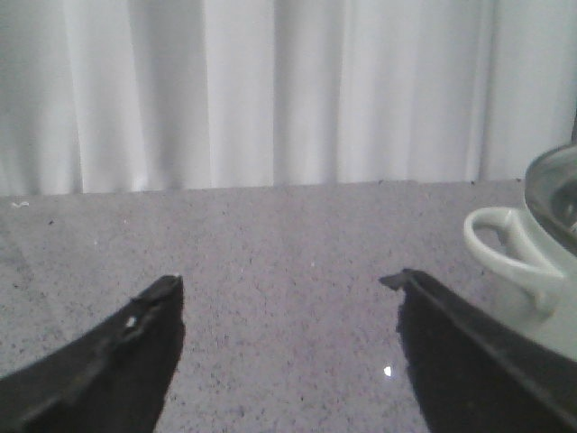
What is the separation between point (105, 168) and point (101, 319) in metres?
0.309

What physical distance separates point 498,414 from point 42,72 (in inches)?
27.27

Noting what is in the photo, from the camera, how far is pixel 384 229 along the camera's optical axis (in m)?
0.528

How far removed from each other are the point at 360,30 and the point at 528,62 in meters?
0.221

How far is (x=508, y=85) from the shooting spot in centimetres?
59.5

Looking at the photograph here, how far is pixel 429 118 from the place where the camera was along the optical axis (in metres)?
0.604

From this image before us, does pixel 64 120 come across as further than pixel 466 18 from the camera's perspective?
Yes

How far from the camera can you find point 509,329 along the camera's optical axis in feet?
0.256

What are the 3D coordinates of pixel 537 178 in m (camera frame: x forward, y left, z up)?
(0.316, -0.175, 0.014)

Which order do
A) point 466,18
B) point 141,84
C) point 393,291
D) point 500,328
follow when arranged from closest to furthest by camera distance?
point 500,328
point 393,291
point 466,18
point 141,84

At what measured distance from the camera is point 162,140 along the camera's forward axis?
63.8 centimetres

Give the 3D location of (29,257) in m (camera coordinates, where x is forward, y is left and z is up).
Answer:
(0.510, 0.295, -0.067)

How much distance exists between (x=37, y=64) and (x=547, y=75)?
67.9 cm

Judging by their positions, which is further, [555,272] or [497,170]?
[497,170]

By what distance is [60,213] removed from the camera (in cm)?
61.1

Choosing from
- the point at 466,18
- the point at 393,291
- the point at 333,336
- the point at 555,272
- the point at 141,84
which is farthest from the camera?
the point at 141,84

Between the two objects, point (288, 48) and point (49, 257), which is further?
point (288, 48)

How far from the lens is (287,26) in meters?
0.582

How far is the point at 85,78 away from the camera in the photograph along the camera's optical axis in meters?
0.599

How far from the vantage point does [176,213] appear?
1.950 feet

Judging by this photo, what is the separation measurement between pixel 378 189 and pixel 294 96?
17.7cm

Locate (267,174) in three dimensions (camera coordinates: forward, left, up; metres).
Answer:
(0.657, 0.032, 0.035)

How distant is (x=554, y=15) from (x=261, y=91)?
0.375 meters
